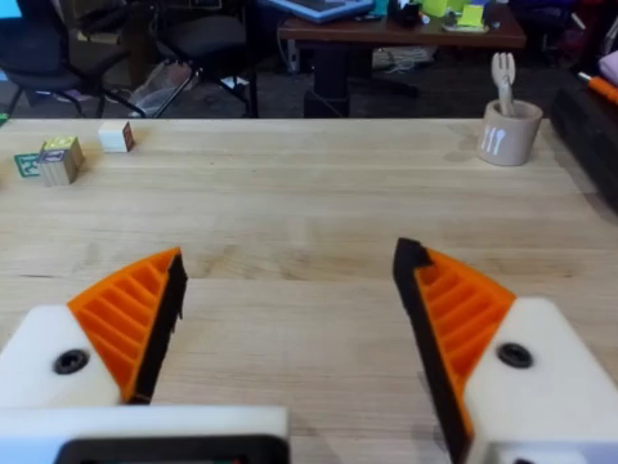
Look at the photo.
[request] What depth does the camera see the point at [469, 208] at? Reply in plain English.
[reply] The camera is separated from the point at [469, 208] by 20 in.
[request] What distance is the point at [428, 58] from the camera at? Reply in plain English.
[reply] The camera is separated from the point at [428, 58] by 129 in.
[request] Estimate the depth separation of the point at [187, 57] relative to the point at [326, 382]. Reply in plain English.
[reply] From the viewpoint, the point at [187, 57] is farther than the point at [326, 382] by approximately 75 in.
